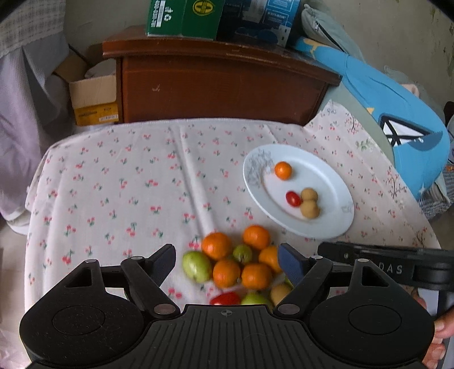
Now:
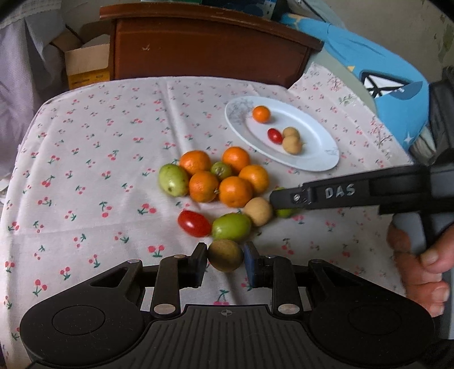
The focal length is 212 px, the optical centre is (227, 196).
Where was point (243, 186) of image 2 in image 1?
[263, 275]
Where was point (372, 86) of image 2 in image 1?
[391, 132]
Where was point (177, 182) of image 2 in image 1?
[201, 272]
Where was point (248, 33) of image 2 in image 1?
[265, 71]
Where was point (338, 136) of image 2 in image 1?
[352, 183]
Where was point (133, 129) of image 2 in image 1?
[149, 195]
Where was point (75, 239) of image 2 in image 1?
hidden
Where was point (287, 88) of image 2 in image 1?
[302, 126]
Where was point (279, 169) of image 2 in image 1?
[296, 237]
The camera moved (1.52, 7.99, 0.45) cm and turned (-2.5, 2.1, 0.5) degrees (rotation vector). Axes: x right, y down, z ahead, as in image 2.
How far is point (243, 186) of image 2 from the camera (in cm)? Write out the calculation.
In image 1: (263, 275)
Lens distortion: too large to triangulate
Estimated depth: about 20.1 cm
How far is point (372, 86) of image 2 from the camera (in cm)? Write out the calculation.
In image 1: (391, 132)
Lens distortion: too large to triangulate
Estimated depth: about 30.3 cm
